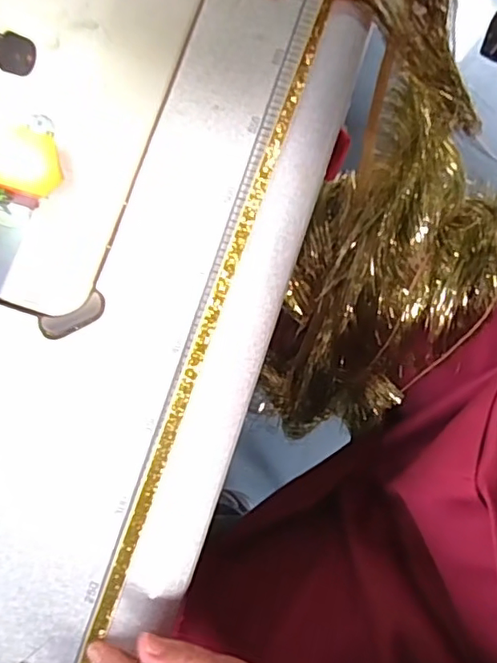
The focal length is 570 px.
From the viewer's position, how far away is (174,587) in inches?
13.35

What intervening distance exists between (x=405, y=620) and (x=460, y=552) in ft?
0.254

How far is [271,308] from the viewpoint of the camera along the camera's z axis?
14.43 inches

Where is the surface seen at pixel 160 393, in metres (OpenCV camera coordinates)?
(-0.054, 0.038, 0.348)

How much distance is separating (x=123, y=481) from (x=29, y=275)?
0.144m

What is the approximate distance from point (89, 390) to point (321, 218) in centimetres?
23.3

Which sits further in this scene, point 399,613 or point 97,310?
point 399,613

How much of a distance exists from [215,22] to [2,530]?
1.161 ft

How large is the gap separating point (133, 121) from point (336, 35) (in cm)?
14.8

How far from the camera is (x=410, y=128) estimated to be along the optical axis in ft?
1.505

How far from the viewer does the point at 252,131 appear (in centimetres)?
37.3

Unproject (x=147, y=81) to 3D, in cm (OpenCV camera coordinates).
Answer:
(-6.9, -17.0, 38.7)

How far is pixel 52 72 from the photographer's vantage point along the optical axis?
0.388 m

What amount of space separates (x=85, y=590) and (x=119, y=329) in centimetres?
15.5

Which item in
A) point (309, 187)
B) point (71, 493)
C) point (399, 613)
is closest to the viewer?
point (71, 493)

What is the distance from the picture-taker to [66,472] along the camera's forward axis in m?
0.344

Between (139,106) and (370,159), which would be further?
(370,159)

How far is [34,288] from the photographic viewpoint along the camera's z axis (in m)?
0.364

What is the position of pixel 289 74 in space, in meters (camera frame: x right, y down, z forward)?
(0.027, -0.171, 0.378)

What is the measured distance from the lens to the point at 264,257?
0.362 m

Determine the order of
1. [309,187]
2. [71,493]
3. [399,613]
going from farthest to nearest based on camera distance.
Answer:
[399,613] > [309,187] > [71,493]

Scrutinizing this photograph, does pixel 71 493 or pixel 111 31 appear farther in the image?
pixel 111 31

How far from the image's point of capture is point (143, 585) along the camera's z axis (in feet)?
1.089
